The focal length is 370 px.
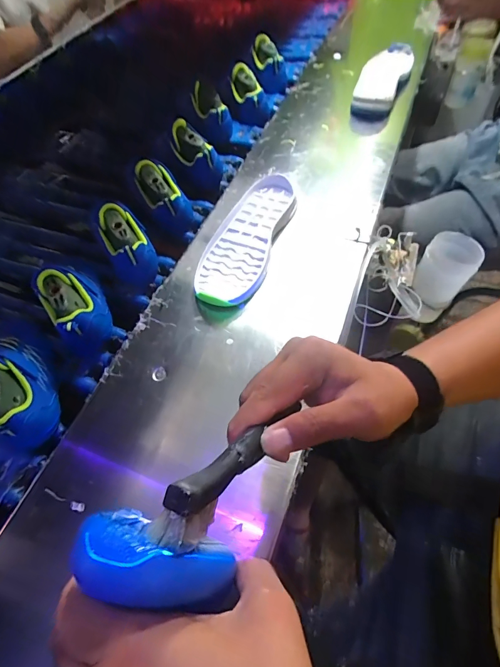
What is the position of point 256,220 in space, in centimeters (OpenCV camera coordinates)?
(0.9, -16.2, 52.9)

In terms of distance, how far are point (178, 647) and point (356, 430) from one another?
0.443ft

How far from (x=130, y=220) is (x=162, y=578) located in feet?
1.531

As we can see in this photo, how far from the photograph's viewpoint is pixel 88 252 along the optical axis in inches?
23.18

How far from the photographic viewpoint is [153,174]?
0.547 metres

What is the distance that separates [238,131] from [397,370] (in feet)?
2.111

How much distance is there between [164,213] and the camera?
57.1 cm

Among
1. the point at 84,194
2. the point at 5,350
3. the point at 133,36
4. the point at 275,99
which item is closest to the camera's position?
the point at 5,350

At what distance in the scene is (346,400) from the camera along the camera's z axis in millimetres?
221

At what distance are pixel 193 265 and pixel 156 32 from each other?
0.952 metres

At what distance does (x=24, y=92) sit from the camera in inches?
28.52

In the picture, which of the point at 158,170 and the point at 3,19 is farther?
the point at 3,19

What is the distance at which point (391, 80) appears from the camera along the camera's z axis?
0.812 metres

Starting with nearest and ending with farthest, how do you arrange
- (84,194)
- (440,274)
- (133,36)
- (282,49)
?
(440,274), (84,194), (282,49), (133,36)

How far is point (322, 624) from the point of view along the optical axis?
0.423m

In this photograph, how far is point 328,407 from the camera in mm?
220

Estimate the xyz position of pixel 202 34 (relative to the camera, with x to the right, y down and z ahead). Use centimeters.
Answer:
(-12.9, -80.3, 99.0)

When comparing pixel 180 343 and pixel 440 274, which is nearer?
pixel 180 343

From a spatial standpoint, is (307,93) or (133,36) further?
(133,36)

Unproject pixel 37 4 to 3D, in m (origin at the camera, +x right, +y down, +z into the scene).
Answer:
(-0.422, -0.653, 0.733)

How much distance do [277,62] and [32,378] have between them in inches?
30.79

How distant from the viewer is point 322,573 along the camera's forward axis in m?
0.890

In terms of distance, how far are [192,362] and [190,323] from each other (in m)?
0.049
